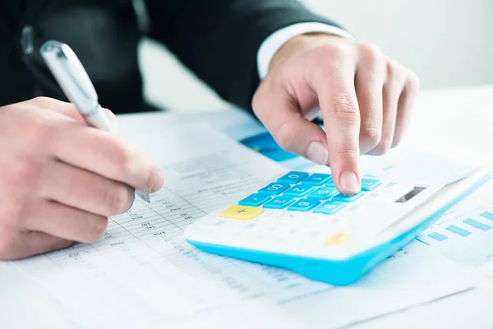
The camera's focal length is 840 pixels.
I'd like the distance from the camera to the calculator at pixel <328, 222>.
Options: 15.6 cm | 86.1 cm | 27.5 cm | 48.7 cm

48.7 cm

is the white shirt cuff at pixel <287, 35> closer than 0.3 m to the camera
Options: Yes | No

No

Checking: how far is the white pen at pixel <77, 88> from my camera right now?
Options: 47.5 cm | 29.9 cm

47.5 cm

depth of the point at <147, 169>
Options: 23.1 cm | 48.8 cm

48.8 cm

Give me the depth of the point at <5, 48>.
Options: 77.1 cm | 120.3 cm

77.1 cm

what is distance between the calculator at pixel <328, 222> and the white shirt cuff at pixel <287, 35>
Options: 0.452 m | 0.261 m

0.261 m

